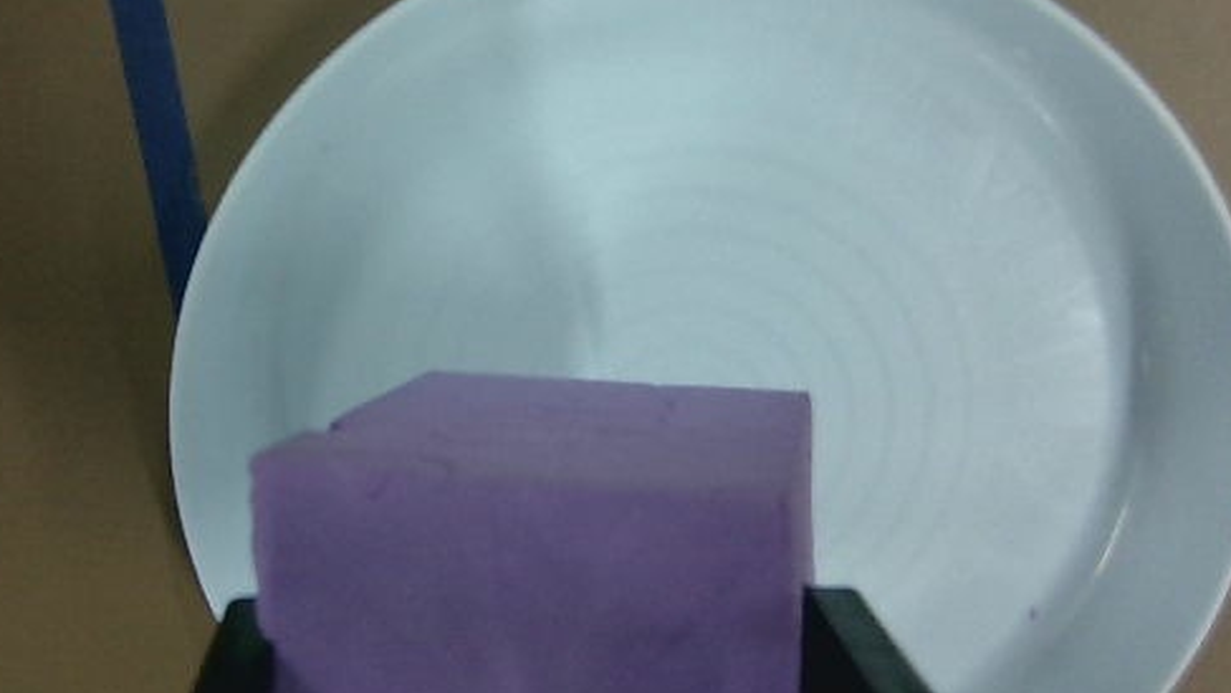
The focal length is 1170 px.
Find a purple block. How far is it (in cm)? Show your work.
Position in the image: (529, 600)
Endpoints: (259, 600), (800, 600)
Apparent size = 800 - 259 = 541 px
Physical size ≈ 6.0 cm
Distance = focal length × physical size / apparent size = 1170 × 6.0 / 541 = 13.0 cm
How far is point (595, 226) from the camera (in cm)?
22.4
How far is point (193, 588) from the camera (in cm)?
24.8
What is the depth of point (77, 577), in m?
0.246
